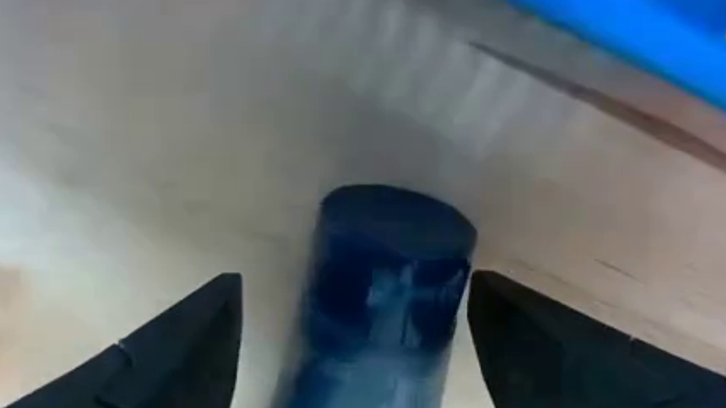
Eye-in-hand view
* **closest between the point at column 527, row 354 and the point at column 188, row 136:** the point at column 527, row 354
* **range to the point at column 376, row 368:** 4in
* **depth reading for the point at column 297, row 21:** 4in
